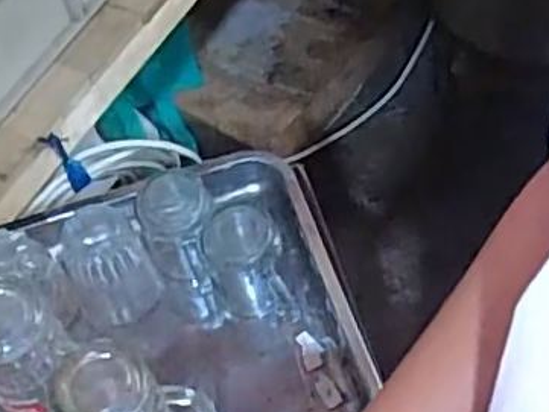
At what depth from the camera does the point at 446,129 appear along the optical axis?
5.288ft

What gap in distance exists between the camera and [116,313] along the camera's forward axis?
2.381 feet

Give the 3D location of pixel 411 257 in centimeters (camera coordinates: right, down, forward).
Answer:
(24.6, 9.3, 155.9)

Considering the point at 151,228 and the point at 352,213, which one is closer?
the point at 151,228

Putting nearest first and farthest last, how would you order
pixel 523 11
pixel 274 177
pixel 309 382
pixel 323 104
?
pixel 309 382
pixel 274 177
pixel 523 11
pixel 323 104

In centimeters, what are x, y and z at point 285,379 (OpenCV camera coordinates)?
(0.9, 13.9, 70.1)

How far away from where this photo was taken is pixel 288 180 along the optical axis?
30.15 inches

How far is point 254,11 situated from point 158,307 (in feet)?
3.371

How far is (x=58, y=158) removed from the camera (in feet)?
3.006

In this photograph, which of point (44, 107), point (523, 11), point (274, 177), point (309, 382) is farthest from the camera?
point (523, 11)

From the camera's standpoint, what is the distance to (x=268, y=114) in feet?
4.918

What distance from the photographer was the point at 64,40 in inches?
37.50

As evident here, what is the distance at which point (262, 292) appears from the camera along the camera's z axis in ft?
2.305

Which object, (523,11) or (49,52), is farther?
(523,11)

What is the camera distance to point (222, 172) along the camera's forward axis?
77.7cm

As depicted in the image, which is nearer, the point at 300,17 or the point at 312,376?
the point at 312,376

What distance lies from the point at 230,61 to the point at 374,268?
447 mm

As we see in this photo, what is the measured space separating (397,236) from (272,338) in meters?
0.871

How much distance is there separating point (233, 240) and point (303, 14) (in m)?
0.984

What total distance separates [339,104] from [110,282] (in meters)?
0.925

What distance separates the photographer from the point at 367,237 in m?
1.561

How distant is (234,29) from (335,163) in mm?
329

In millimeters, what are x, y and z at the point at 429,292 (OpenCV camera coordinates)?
(273, 153, 1532)
